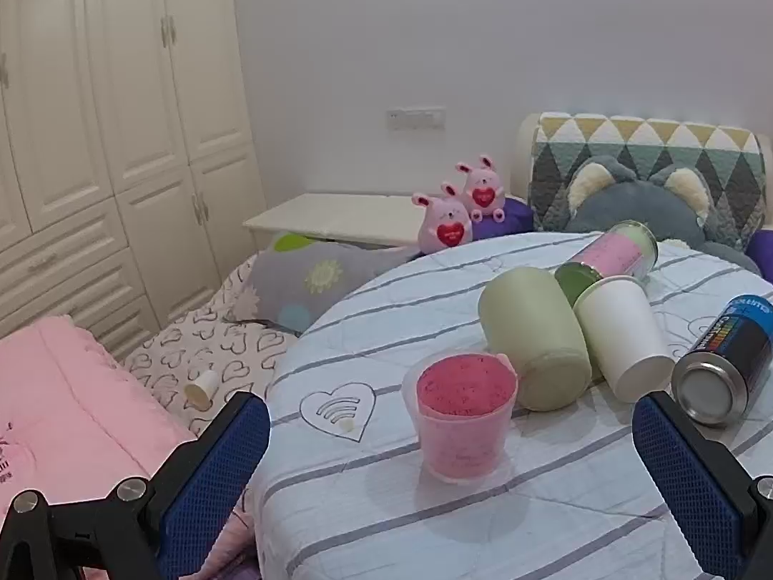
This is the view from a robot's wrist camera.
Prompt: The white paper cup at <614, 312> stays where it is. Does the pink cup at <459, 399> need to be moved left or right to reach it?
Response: Right

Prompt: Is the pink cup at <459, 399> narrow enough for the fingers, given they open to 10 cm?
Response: Yes

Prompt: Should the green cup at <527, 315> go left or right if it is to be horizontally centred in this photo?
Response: Left

